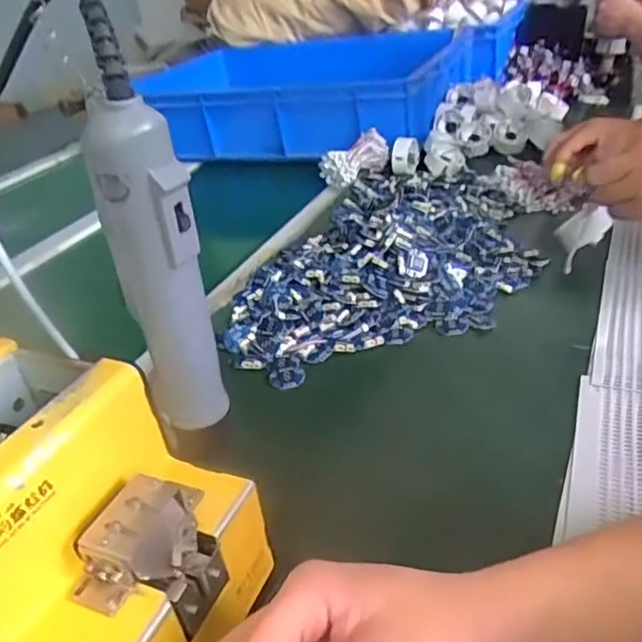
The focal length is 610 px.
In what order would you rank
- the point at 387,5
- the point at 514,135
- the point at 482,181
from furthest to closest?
the point at 387,5
the point at 514,135
the point at 482,181

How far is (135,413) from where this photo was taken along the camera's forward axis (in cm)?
31.3

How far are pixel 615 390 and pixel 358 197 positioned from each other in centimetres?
47.9

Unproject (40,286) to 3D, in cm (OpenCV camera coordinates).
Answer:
(-32.3, -3.9, 71.9)

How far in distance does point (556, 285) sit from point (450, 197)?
21.3 centimetres

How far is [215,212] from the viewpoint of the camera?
122.7 centimetres

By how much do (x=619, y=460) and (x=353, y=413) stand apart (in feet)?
0.645

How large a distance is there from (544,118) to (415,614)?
92.6 cm

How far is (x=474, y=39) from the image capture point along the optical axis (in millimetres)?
1243

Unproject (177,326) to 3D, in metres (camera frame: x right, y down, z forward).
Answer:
(-0.069, 0.003, 0.296)

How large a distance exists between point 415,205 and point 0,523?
583 mm

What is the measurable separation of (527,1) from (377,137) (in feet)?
2.578

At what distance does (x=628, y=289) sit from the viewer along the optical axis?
561 millimetres

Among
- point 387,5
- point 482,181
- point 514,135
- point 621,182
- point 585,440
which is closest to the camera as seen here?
point 585,440

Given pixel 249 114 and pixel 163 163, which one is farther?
pixel 249 114

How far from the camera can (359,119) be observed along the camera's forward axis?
0.971 m

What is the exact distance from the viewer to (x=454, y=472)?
425mm

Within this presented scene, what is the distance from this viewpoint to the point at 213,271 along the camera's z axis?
53.12 inches

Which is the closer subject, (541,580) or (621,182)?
(541,580)

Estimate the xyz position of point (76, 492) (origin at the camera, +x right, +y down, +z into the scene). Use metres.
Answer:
(-0.112, 0.079, 0.280)

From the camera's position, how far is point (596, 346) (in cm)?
50.8

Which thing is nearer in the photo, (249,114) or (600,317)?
(600,317)

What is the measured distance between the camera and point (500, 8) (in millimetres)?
1430
